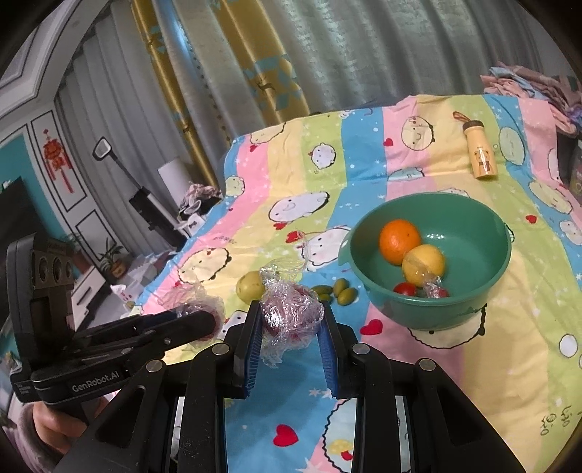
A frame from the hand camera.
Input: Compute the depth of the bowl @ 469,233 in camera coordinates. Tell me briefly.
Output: Looks like 244 mm.
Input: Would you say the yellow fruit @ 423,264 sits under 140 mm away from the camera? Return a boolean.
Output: false
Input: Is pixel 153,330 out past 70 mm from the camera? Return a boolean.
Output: true
